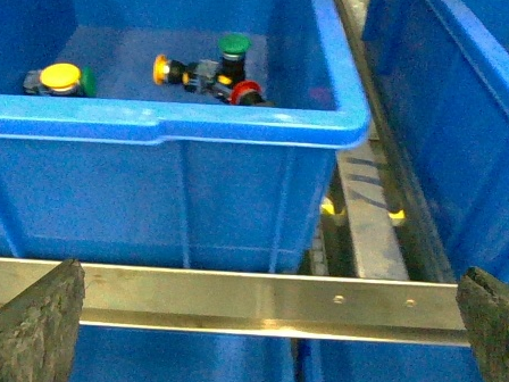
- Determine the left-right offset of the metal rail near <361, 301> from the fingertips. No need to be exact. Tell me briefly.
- 9 centimetres right.
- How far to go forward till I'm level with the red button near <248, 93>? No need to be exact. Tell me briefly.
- 43 centimetres in the pointing direction.
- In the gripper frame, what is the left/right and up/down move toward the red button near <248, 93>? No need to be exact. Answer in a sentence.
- The gripper should go 2 centimetres right and 11 centimetres down.
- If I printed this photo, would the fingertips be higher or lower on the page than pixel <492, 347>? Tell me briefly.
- In the photo, the fingertips appear higher than pixel <492, 347>.
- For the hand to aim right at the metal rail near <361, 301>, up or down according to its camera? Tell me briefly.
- Should be down.
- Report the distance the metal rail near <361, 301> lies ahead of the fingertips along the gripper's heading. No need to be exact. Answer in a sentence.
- It's 17 centimetres.
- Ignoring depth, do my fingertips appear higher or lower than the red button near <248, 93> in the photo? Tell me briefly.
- In the photo, the fingertips appear lower than the red button near <248, 93>.
